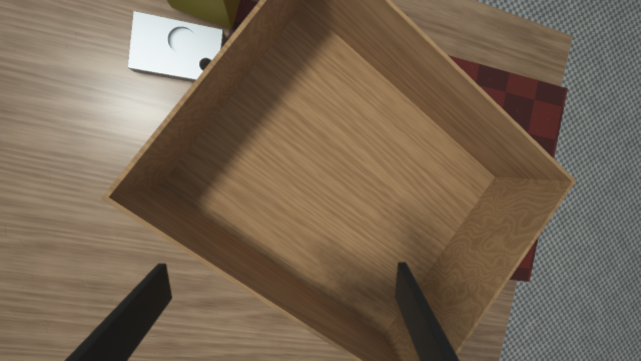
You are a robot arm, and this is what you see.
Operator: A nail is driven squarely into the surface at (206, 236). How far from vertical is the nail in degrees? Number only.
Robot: 90
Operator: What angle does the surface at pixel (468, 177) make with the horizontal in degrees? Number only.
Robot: 0
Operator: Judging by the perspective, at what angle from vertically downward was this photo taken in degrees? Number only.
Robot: 11
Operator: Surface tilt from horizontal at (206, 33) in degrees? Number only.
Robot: 0
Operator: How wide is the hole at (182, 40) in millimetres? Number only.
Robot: 31
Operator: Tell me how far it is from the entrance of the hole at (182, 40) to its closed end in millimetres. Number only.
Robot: 5
